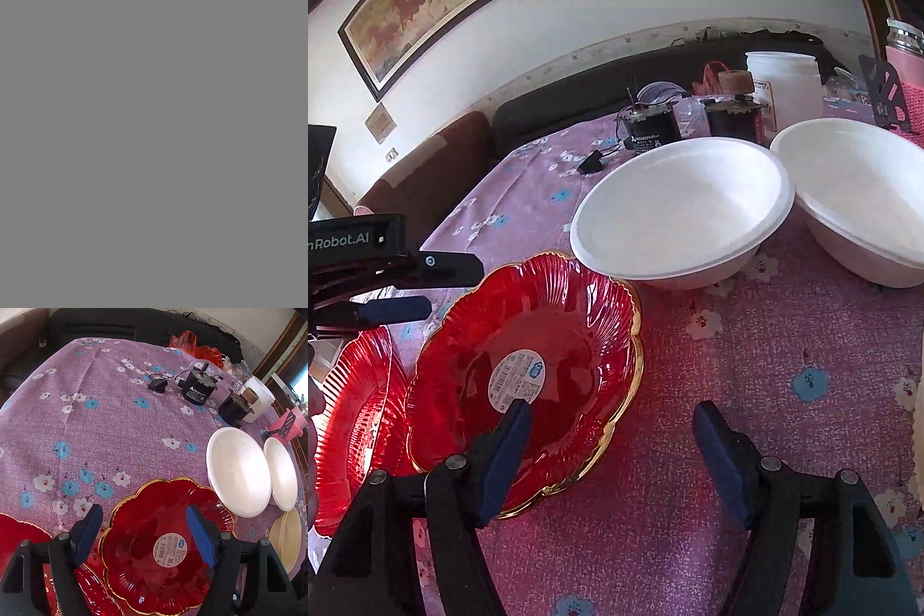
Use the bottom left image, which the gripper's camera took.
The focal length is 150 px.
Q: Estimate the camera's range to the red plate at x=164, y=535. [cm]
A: 16 centimeters.
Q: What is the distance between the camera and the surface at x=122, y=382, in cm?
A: 25 centimeters.
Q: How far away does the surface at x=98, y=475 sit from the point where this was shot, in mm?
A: 163 millimeters.
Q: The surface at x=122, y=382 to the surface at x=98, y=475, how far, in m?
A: 0.19 meters.
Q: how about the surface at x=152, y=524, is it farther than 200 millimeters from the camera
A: No.
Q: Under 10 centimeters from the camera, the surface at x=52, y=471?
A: No.
